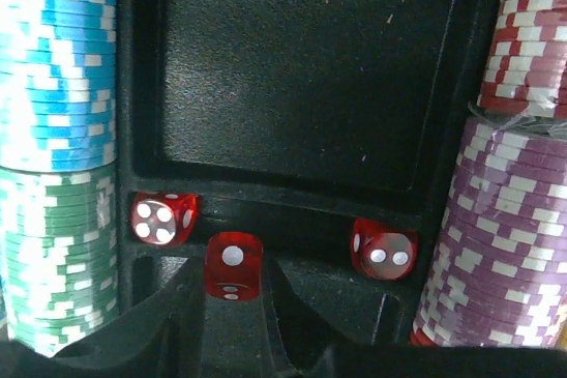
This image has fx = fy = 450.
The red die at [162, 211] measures 2.1 cm across.
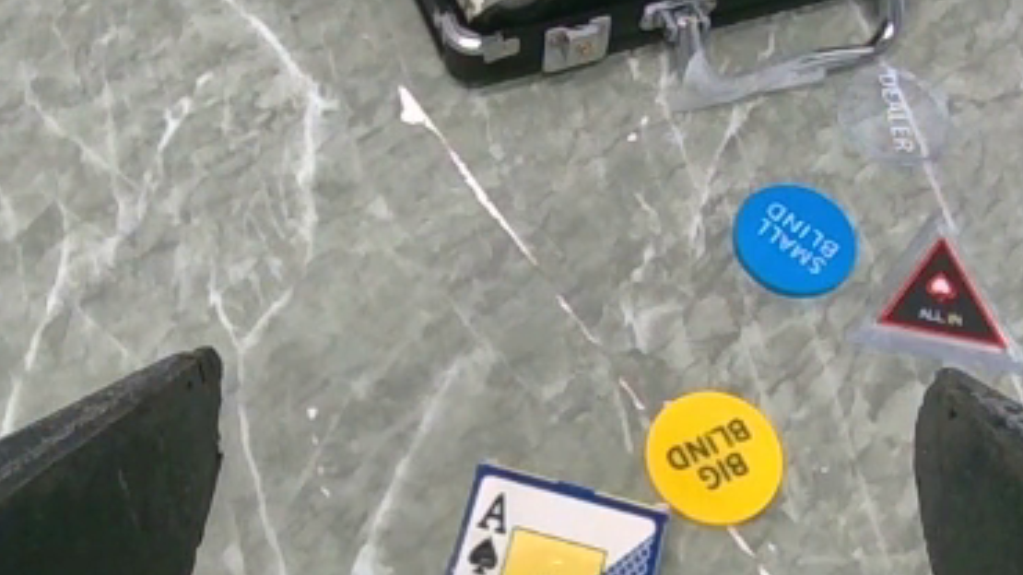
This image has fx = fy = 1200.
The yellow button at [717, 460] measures 5.0 cm across.
